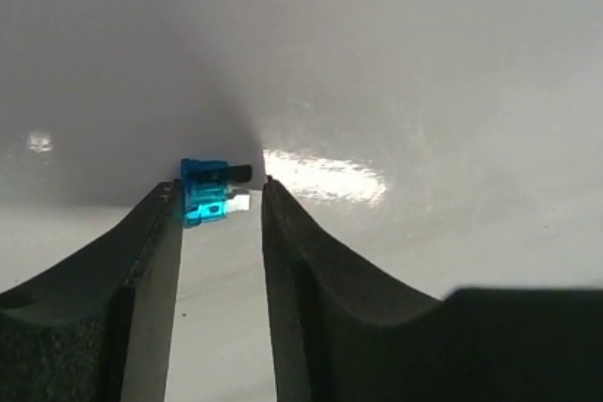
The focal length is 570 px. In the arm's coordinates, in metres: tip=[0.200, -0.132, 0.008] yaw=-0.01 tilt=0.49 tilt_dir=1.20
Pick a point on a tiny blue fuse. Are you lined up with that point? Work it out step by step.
Tiny blue fuse: at (210, 181)
Going straight down, the gripper lands at: (198, 185)
Gap right in the picture ≈ 0.004 m
Gap up in the picture ≈ 0.001 m
Picture right, in the arm's axes = (cos(yaw), sin(yaw)) = (cos(-0.01), sin(-0.01)) = (1.000, -0.010)
Picture up, in the arm's axes = (-sin(yaw), cos(yaw)) = (0.010, 1.000)
Move = gap right × picture right + gap up × picture up = 0.004 × (1.000, -0.010) + 0.001 × (0.010, 1.000) = (0.004, 0.001) m
Goal = tip + move = (0.200, -0.132) + (0.004, 0.001) = (0.204, -0.131) m
Length of the move = √(0.004² + 0.001²) = 0.004 m
Lined up (within 0.02 m)? 0.004 < 0.02, so yes
